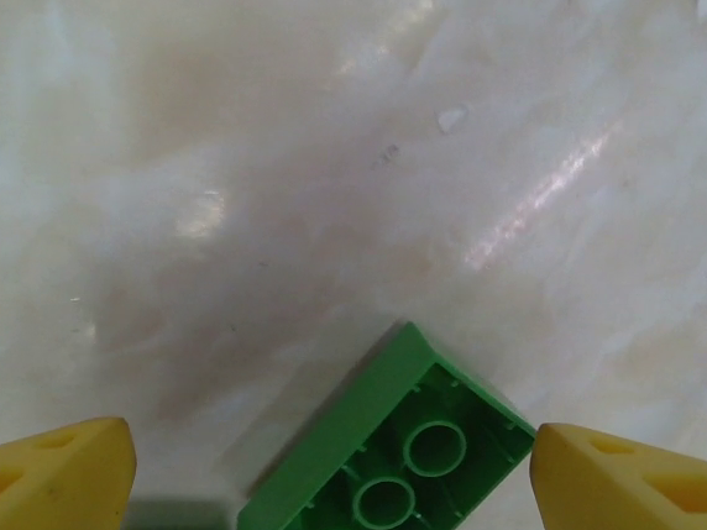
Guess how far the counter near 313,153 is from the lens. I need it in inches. 4.0 in
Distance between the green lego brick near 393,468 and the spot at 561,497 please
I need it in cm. 3.2 cm
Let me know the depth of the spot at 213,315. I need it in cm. 10.7 cm
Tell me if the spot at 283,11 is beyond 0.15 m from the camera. no
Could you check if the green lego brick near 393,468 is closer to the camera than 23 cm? yes
